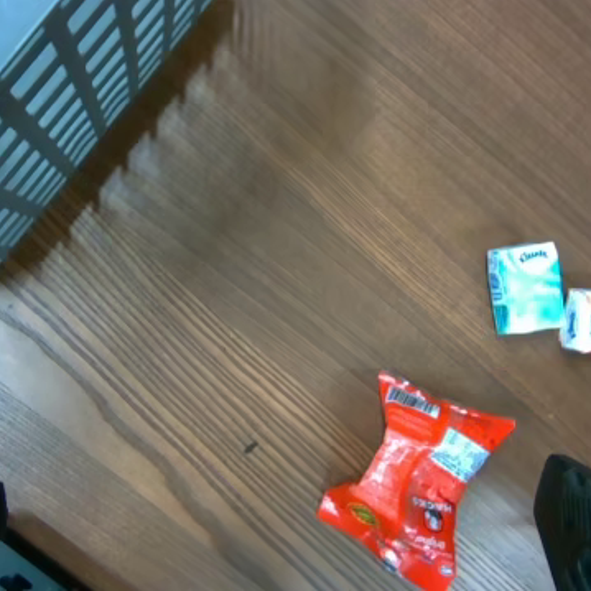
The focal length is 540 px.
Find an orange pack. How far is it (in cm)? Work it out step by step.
Pixel: (392, 509)
Edge pixels: (380, 559), (443, 401)
Apparent size = sqrt((443 - 380)^2 + (559 - 401)^2) = 170 px
Physical size ≈ 13.8 cm
Distance from the camera = focal length * physical size / apparent size = 540 * 13.8 / 170 = 43.8 cm
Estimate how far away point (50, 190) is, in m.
0.349
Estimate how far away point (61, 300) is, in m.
0.420
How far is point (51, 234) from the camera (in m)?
0.418
